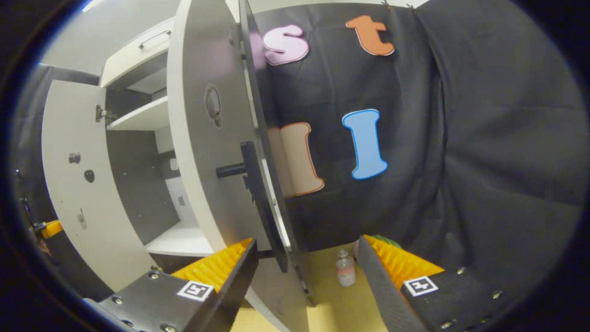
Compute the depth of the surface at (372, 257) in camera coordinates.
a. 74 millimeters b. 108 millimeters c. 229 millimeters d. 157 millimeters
b. 108 millimeters
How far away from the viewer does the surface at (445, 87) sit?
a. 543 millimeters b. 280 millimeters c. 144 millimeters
a. 543 millimeters
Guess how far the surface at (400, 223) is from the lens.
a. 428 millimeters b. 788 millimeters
b. 788 millimeters
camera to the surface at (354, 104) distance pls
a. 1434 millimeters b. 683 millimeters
b. 683 millimeters
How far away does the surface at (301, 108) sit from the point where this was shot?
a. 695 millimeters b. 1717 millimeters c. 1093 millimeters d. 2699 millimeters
a. 695 millimeters
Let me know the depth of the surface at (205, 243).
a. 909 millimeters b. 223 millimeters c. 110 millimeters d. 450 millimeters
d. 450 millimeters
